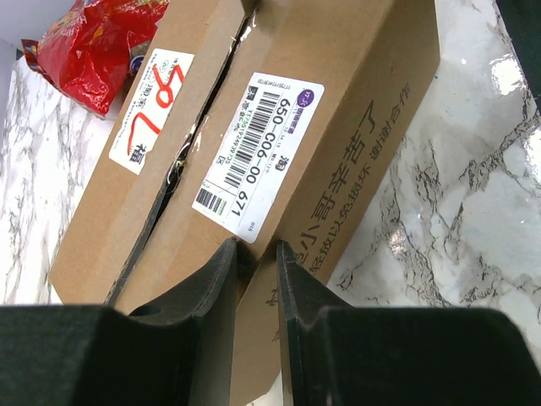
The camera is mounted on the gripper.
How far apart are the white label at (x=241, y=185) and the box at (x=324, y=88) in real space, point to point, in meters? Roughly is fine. They're about 0.06 meters apart.
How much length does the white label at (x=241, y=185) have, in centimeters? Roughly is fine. Probably 7 centimeters.
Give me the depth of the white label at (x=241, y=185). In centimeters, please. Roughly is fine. Estimated at 15 centimeters.
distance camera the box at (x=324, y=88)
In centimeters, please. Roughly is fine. It's about 14 centimeters away.
